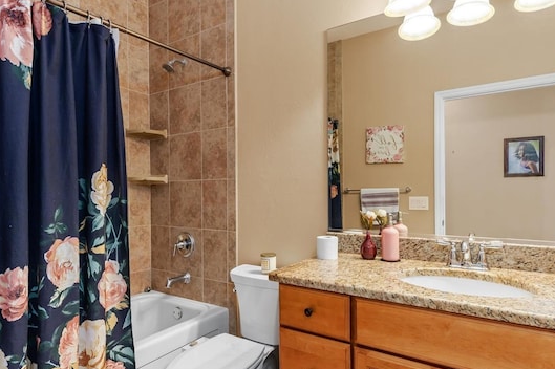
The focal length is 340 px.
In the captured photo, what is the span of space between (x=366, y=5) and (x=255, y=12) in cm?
70

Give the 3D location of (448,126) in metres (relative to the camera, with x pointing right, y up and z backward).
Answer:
(0.73, 0.25, -1.45)

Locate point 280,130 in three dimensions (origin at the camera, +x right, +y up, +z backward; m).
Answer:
(0.02, 0.30, -1.91)

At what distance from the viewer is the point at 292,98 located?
1872 millimetres

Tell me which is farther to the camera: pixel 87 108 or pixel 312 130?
pixel 312 130

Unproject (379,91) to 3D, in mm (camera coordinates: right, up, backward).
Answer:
(487, 444, -1624)

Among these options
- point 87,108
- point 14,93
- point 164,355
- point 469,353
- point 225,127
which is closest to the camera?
point 469,353

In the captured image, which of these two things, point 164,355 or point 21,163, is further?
point 164,355

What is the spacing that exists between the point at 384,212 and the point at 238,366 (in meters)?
0.94

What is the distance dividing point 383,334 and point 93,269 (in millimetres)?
1125

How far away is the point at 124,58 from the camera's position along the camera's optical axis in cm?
242

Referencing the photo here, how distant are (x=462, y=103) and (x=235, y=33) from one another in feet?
4.49

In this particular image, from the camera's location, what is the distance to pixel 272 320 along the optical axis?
1.68 metres

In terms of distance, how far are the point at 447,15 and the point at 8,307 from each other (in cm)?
201

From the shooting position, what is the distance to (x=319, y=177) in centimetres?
179

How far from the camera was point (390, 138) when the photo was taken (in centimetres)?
158

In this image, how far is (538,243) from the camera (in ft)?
4.16

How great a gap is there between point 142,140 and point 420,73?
190 centimetres

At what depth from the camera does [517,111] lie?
4.29ft

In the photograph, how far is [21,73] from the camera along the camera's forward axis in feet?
4.01

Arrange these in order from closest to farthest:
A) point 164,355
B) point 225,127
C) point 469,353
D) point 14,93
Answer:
1. point 469,353
2. point 14,93
3. point 164,355
4. point 225,127

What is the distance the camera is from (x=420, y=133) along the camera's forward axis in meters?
1.51

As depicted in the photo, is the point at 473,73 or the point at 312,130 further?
the point at 312,130
